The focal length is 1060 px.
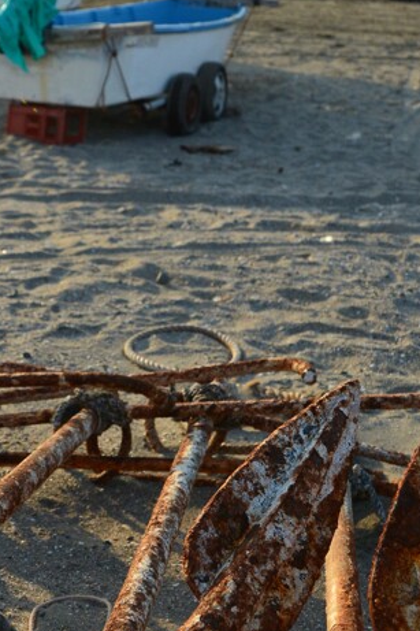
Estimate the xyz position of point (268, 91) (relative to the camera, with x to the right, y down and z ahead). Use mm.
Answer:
(634, -2405, 11217)

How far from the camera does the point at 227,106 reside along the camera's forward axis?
10434 mm

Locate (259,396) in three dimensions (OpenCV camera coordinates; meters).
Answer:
(0.20, 0.32, 4.39)

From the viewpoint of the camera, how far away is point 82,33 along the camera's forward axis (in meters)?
8.61

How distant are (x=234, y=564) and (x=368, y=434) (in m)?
2.21

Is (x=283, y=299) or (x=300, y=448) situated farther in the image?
(x=283, y=299)

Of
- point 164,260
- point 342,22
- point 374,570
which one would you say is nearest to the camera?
point 374,570

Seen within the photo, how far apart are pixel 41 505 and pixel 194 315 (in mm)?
1810

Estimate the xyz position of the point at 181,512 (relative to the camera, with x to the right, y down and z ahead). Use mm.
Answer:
(-72, 476, 2630)

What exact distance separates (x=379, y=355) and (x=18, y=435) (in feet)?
5.63

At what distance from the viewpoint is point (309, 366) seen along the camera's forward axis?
3861mm

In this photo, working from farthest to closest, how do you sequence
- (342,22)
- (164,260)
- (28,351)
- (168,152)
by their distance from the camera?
(342,22) > (168,152) > (164,260) > (28,351)

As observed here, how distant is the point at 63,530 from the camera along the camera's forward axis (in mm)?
3500

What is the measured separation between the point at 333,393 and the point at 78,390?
63.8 inches

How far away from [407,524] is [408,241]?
4669mm

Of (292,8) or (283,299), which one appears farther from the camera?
(292,8)

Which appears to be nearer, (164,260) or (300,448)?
(300,448)

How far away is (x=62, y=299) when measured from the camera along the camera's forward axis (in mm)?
5356

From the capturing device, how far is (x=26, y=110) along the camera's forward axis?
8.98 metres

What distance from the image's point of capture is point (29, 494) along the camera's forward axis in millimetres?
2660

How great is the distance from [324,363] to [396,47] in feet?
34.2

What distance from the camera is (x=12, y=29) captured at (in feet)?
28.2

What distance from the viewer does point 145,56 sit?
8.99 m
